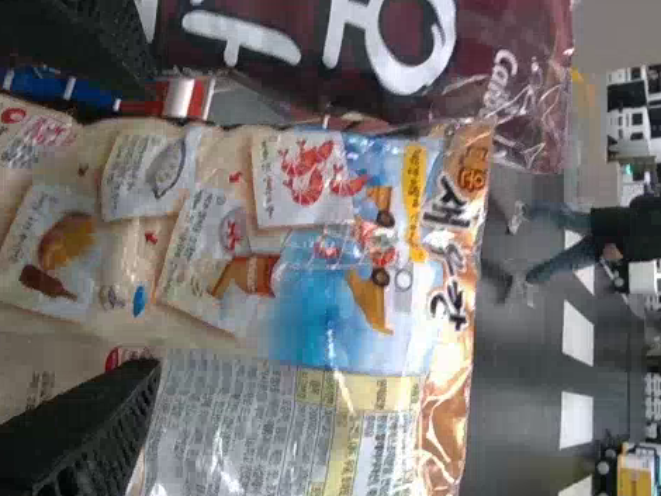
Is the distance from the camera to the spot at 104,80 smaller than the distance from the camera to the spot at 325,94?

Yes

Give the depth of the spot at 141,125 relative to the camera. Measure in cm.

Approx. 17.8 centimeters

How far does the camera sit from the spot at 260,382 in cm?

Approx. 15.8 centimeters

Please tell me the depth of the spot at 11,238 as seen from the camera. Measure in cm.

Approx. 16.8 centimeters

